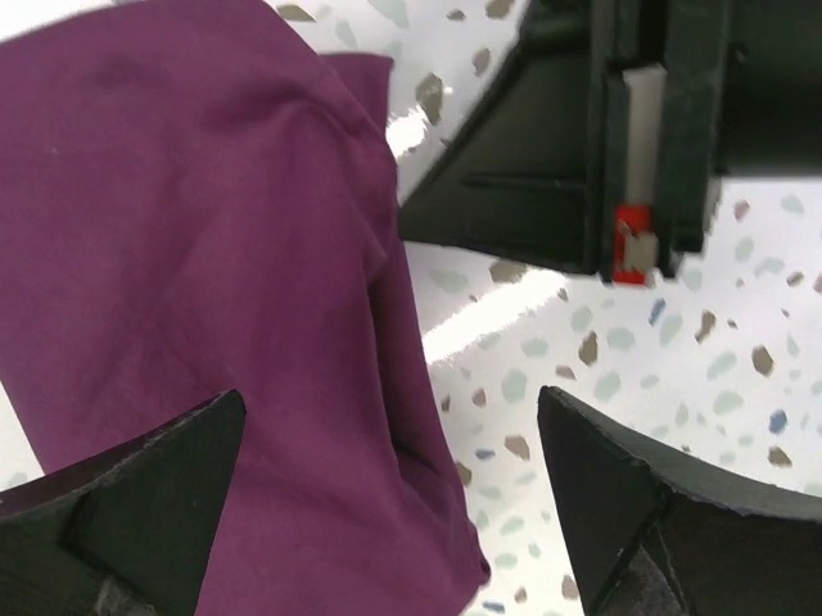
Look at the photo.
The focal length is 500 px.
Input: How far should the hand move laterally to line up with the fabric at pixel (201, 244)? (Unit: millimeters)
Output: Left: 80 mm.
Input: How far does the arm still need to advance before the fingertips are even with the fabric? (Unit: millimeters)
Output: 75 mm.
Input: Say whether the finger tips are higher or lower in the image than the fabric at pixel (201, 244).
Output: Lower.
